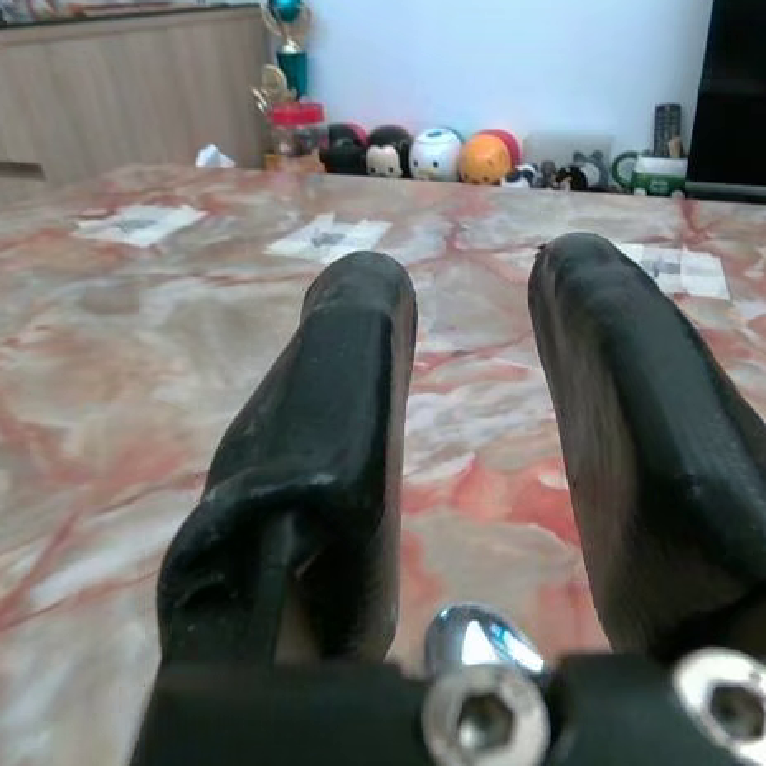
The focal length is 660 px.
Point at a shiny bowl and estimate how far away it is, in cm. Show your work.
Position in the image: (486, 641)
Endpoints: (424, 640), (528, 639)
Apparent span = √((528 − 424)² + (640 − 639)²) = 104 px
Real span ≈ 3.9 cm
Depth = focal length × real span / apparent span = 660 × 3.9 / 104 = 24.8 cm
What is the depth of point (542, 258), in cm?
10.5
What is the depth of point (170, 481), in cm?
33.6
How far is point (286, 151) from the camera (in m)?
1.310
